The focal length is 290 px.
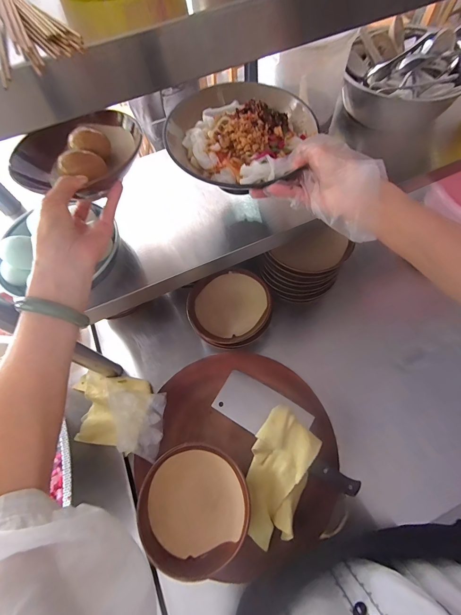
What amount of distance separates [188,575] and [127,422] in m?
0.270

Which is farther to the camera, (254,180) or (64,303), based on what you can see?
(254,180)

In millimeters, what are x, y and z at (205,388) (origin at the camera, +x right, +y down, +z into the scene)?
(-53, 174, 622)

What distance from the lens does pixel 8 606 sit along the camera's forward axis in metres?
0.168

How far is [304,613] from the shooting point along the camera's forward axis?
0.206 metres

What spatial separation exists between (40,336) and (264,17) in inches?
22.15

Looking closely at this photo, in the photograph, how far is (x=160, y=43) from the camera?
52.5cm

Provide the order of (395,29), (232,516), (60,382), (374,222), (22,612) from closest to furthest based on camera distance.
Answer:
(22,612) < (60,382) < (374,222) < (232,516) < (395,29)

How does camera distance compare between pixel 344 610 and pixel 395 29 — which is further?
pixel 395 29

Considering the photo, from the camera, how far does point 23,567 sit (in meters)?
0.191

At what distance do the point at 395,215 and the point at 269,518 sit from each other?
517mm

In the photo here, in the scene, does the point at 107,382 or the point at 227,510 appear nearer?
the point at 227,510

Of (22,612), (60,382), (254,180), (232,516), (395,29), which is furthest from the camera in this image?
(395,29)

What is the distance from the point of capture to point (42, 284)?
275mm

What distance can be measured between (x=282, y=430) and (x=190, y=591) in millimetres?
342

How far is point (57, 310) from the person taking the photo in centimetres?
27.9

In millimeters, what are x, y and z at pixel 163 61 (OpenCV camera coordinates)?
(-127, -463, 545)

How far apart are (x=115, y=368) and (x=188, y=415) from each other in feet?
0.715

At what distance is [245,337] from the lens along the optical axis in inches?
24.98

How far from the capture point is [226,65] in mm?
534

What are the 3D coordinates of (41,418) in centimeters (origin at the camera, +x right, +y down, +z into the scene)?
(-16.6, 9.7, 25.3)

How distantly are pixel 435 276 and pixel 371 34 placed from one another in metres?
0.539

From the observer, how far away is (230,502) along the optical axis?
515 millimetres
